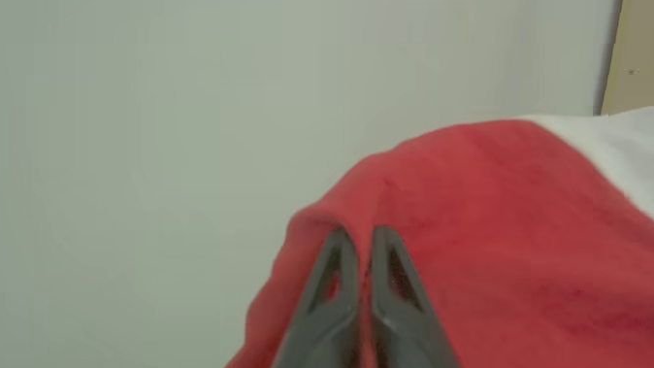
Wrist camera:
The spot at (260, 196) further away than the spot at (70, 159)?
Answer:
Yes
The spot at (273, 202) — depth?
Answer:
54.8 cm
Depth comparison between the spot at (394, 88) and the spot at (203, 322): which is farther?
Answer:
The spot at (394, 88)
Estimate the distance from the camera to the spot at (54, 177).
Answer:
39.2 cm
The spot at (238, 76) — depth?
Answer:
48.6 cm
